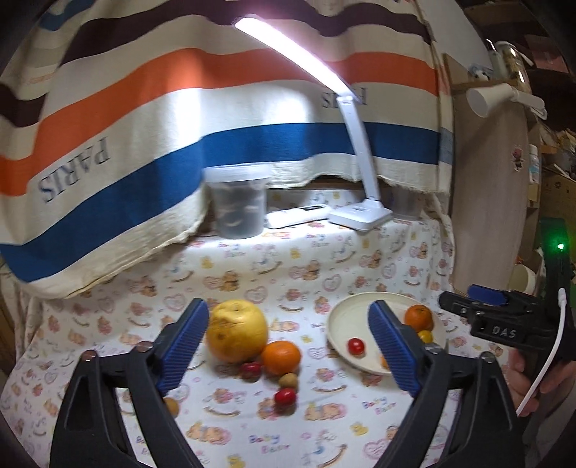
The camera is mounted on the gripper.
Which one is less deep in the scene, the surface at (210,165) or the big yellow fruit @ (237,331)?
It's the big yellow fruit @ (237,331).
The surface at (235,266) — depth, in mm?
Around 314 millimeters.
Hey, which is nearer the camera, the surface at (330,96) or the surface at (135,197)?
The surface at (135,197) is in front.
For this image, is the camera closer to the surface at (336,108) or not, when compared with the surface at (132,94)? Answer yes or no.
no
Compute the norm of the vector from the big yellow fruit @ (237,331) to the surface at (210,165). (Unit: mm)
246 millimeters
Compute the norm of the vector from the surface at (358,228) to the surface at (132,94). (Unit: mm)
Close to 394 millimeters.
